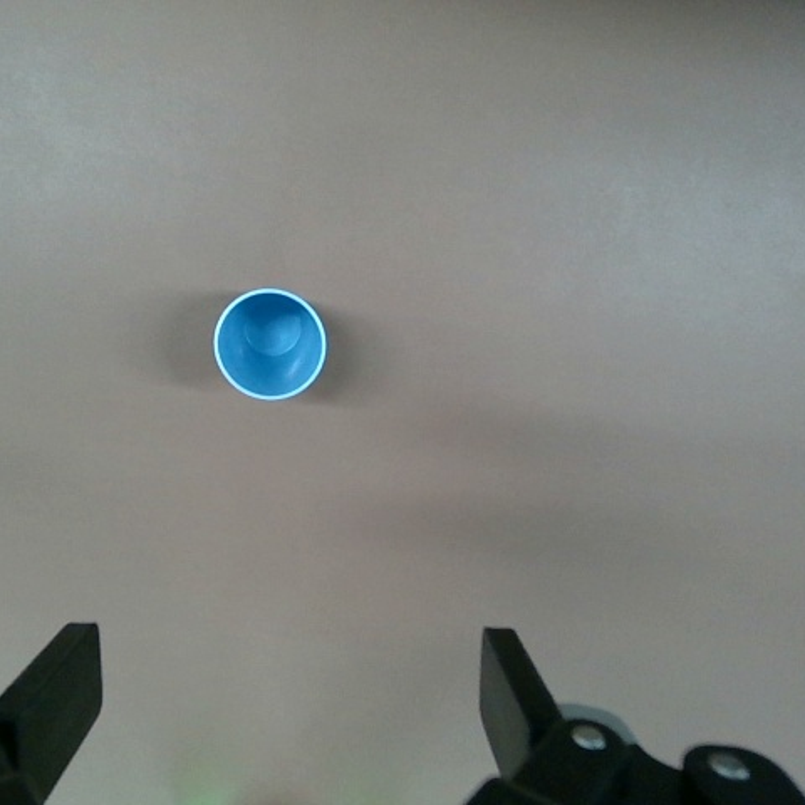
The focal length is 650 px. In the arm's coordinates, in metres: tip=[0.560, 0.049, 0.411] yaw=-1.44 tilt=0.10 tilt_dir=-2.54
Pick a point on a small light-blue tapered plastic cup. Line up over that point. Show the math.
Small light-blue tapered plastic cup: pixel (270, 342)
Where the gripper would land: (300, 376)
Error right in the image ≈ -0.024 m
Error up in the image ≈ 0.029 m
Image right, in the arm's axes = (cos(yaw), sin(yaw)) = (cos(-1.44), sin(-1.44)) = (0.130, -0.991)
Image up, in the arm's axes = (-sin(yaw), cos(yaw)) = (0.991, 0.130)
Move = error right × image right + error up × image up = -0.024 × (0.130, -0.991) + 0.029 × (0.991, 0.130) = (0.026, 0.028) m
New position = tip + move = (0.560, 0.049) + (0.026, 0.028) = (0.586, 0.077) m
Distance to move = √(0.026² + 0.028²) = 0.038 m
Lined up already (within 0.02 m)? 0.038 ≥ 0.02, so no
